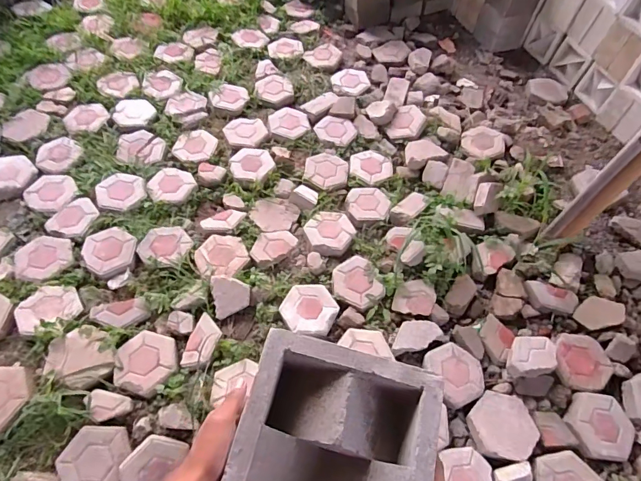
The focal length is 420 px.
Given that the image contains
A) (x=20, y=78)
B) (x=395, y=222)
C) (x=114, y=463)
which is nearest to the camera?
(x=114, y=463)

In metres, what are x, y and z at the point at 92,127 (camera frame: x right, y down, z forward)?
(-1.107, -0.548, 2.028)

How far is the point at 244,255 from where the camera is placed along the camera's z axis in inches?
65.28

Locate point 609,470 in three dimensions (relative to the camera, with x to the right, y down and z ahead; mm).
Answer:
(934, 743, 1349)

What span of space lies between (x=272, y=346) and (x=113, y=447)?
1.12 m

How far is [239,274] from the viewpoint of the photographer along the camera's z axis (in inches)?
62.64

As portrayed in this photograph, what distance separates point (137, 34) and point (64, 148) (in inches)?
35.21

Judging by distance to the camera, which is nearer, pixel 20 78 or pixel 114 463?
pixel 114 463

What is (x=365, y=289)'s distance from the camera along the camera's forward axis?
1610 millimetres

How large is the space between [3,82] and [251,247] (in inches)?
65.37

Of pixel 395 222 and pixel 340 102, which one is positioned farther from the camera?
pixel 340 102

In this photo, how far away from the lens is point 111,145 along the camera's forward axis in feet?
6.43

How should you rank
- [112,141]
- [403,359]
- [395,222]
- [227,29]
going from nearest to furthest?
1. [403,359]
2. [395,222]
3. [112,141]
4. [227,29]

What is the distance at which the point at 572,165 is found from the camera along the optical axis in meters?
1.96

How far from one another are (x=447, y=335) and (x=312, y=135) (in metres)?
1.14

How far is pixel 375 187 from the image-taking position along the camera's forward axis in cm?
189.0

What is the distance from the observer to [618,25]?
192.6cm

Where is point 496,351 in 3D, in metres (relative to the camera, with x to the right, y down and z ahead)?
(0.626, 0.394, 1.486)

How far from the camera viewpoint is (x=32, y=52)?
226.0 cm

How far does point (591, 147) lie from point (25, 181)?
2616mm

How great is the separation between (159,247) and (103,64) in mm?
1246

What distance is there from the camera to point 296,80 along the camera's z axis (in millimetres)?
2254
